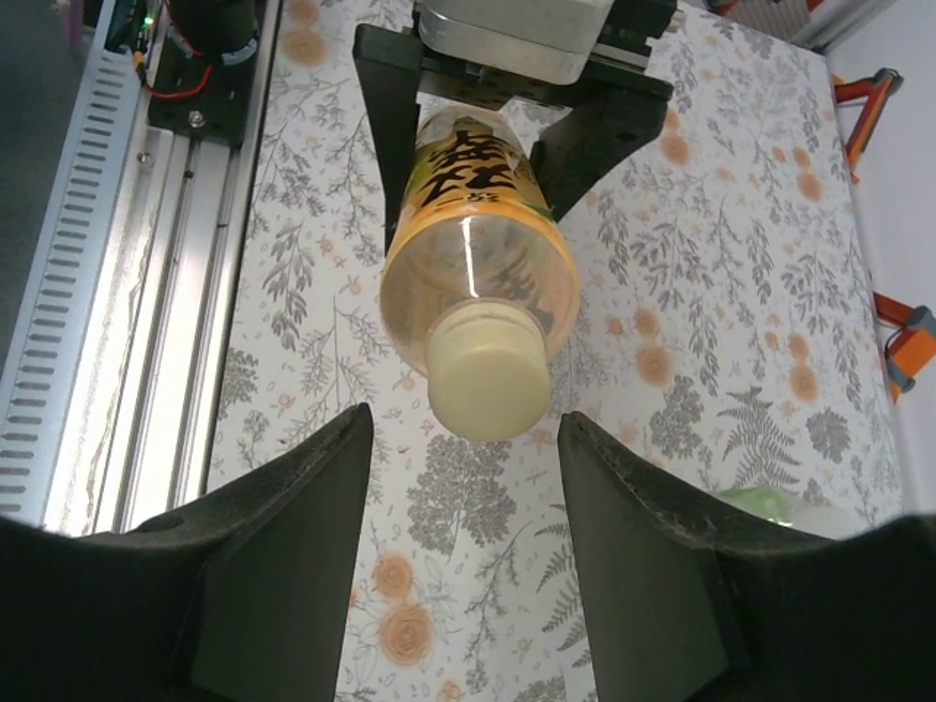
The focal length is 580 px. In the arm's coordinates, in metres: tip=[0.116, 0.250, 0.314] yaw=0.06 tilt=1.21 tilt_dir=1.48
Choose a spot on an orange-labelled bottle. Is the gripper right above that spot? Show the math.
Orange-labelled bottle: at (476, 220)
Going straight down, the gripper lands at: (464, 422)
Error right in the image ≈ 0.000 m
Error up in the image ≈ 0.054 m
Image right, in the arm's axes = (cos(yaw), sin(yaw)) = (cos(0.06), sin(0.06)) = (0.998, 0.060)
Image up, in the arm's axes = (-sin(yaw), cos(yaw)) = (-0.060, 0.998)
Move = error right · image right + error up · image up = 0.000 · (0.998, 0.060) + 0.054 · (-0.060, 0.998) = (-0.003, 0.054) m
New position = tip + move = (0.116, 0.250) + (-0.003, 0.054) = (0.113, 0.304) m
Distance to move = √((-0.003)² + 0.054²) = 0.054 m
Lined up (within 0.02 m)? 0.054 ≥ 0.02, so no
